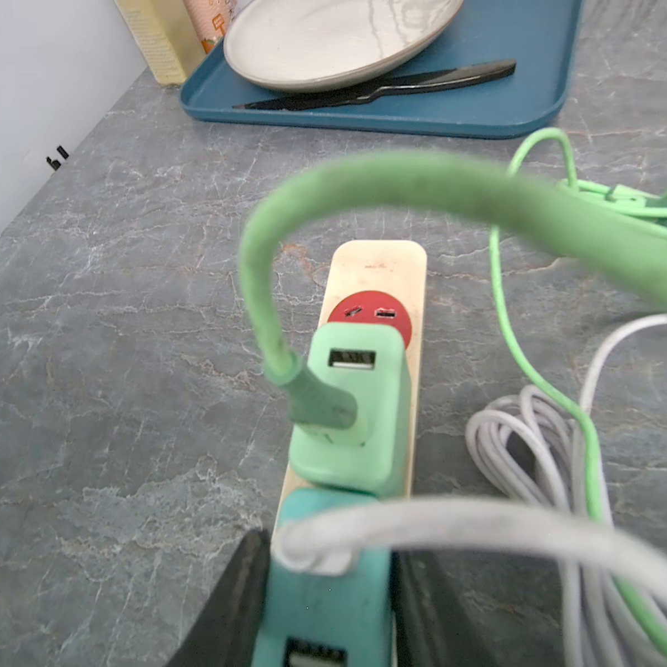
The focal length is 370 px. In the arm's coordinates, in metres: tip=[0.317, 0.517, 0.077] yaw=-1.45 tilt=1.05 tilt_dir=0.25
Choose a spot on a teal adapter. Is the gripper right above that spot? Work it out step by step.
Teal adapter: at (326, 617)
Where the gripper would land: (331, 545)
Error right in the image ≈ 0.002 m
Error up in the image ≈ -0.013 m
Image right, in the arm's axes = (cos(yaw), sin(yaw)) = (cos(-1.45), sin(-1.45)) = (0.121, -0.993)
Image up, in the arm's axes = (-sin(yaw), cos(yaw)) = (0.993, 0.121)
Move = error right × image right + error up × image up = 0.002 × (0.121, -0.993) + (-0.013) × (0.993, 0.121) = (-0.013, -0.004) m
Target = tip + move = (0.317, 0.517) + (-0.013, -0.004) = (0.304, 0.513) m
Length of the move = √((-0.013)² + (-0.004)²) = 0.014 m
Lined up (within 0.02 m)? 0.014 < 0.02, so yes
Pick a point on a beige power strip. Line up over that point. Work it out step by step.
Beige power strip: at (371, 265)
Where the gripper would land: (331, 545)
Error right in the image ≈ 0.013 m
Error up in the image ≈ 0.107 m
Image right, in the arm's axes = (cos(yaw), sin(yaw)) = (cos(-1.45), sin(-1.45)) = (0.121, -0.993)
Image up, in the arm's axes = (-sin(yaw), cos(yaw)) = (0.993, 0.121)
Move = error right × image right + error up × image up = 0.013 × (0.121, -0.993) + 0.107 × (0.993, 0.121) = (0.108, 0.000) m
Target = tip + move = (0.317, 0.517) + (0.108, 0.000) = (0.425, 0.517) m
Length of the move = √(0.108² + 0.000²) = 0.108 m
Lined up already (within 0.02 m)? 0.108 ≥ 0.02, so no
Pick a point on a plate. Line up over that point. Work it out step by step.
Plate: at (297, 45)
Where the gripper would land: (331, 545)
Error right in the image ≈ -0.039 m
Error up in the image ≈ 0.370 m
Image right, in the arm's axes = (cos(yaw), sin(yaw)) = (cos(-1.45), sin(-1.45)) = (0.121, -0.993)
Image up, in the arm's axes = (-sin(yaw), cos(yaw)) = (0.993, 0.121)
Move = error right × image right + error up × image up = -0.039 × (0.121, -0.993) + 0.370 × (0.993, 0.121) = (0.363, 0.083) m
Target = tip + move = (0.317, 0.517) + (0.363, 0.083) = (0.680, 0.600) m
Length of the move = √(0.363² + 0.083²) = 0.372 m
Lined up already (within 0.02 m)? 0.372 ≥ 0.02, so no
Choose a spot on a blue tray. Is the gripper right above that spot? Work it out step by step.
Blue tray: at (526, 31)
Where the gripper would land: (331, 545)
Error right in the image ≈ 0.140 m
Error up in the image ≈ 0.321 m
Image right, in the arm's axes = (cos(yaw), sin(yaw)) = (cos(-1.45), sin(-1.45)) = (0.121, -0.993)
Image up, in the arm's axes = (-sin(yaw), cos(yaw)) = (0.993, 0.121)
Move = error right × image right + error up × image up = 0.140 × (0.121, -0.993) + 0.321 × (0.993, 0.121) = (0.336, -0.100) m
Target = tip + move = (0.317, 0.517) + (0.336, -0.100) = (0.653, 0.417) m
Length of the move = √(0.336² + (-0.100)²) = 0.351 m
Lined up (within 0.02 m)? 0.351 ≥ 0.02, so no
